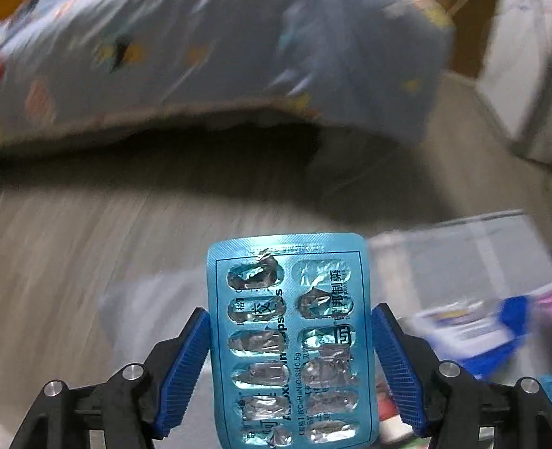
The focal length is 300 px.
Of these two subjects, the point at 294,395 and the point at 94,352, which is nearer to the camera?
the point at 294,395

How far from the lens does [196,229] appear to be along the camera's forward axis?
623 mm

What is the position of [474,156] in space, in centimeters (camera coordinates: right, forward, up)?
(59.6, 73.8, 21.4)

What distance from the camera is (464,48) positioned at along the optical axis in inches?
39.84

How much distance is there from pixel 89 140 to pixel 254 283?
2.828ft

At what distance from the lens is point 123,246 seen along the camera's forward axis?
0.609 metres

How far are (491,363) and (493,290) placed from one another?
0.516 ft

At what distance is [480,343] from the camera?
15.5 centimetres

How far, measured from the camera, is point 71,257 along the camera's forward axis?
599 mm

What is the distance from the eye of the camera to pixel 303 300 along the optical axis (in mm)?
111

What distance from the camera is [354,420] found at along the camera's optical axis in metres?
0.094

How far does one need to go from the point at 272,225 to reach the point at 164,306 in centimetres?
37.0

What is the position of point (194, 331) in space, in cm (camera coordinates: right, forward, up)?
(-2.8, 9.3, -3.6)

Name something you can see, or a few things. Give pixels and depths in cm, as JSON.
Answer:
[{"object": "turquoise blister pack", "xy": [290, 344], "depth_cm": 10.6}]

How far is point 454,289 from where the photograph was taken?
262 millimetres

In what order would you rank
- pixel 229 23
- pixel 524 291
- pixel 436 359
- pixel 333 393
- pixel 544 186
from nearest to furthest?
pixel 436 359 < pixel 333 393 < pixel 524 291 < pixel 229 23 < pixel 544 186

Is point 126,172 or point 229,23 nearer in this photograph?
point 229,23

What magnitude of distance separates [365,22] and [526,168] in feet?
2.519
